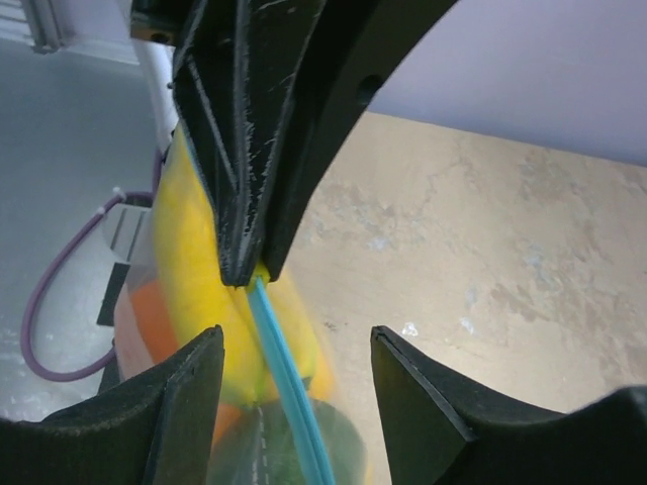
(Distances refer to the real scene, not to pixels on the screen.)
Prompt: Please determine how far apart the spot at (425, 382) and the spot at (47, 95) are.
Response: 0.598 metres.

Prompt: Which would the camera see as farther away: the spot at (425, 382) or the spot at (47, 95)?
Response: The spot at (47, 95).

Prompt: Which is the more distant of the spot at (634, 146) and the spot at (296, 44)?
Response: The spot at (634, 146).

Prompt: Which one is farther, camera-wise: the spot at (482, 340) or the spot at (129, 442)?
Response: The spot at (482, 340).

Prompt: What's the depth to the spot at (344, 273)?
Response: 0.491 metres.

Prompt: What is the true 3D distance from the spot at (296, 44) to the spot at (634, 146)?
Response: 0.819 metres.

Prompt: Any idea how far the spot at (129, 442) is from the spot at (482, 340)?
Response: 0.474 metres.

